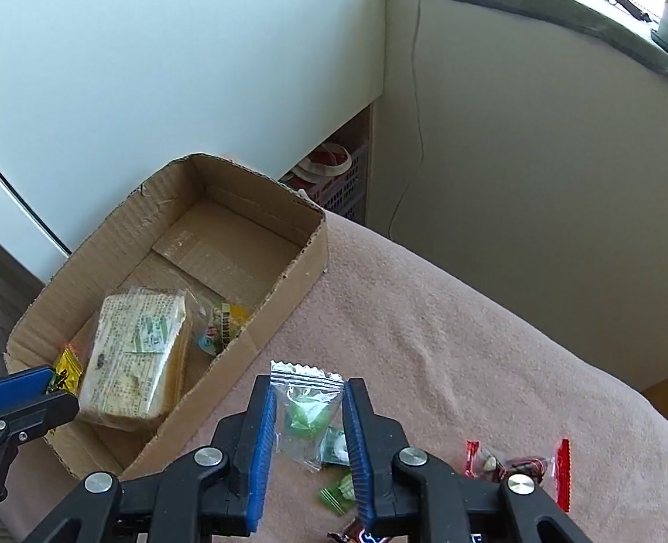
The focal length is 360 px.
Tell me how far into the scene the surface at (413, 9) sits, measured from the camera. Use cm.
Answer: About 47.7 cm.
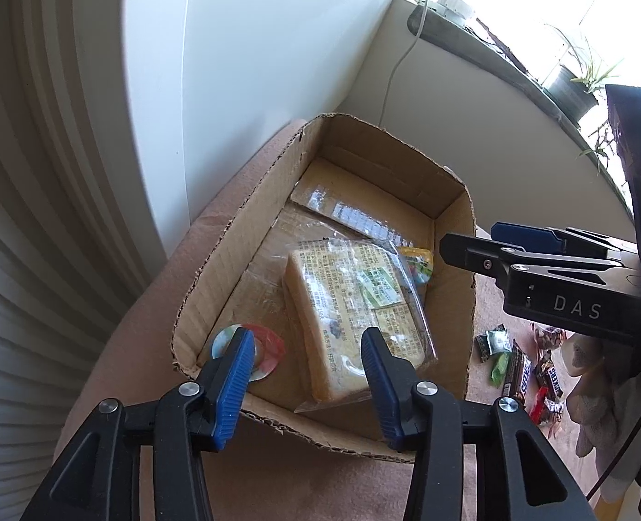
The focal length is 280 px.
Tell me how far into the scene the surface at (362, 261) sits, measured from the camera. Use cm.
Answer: About 20.1 cm.
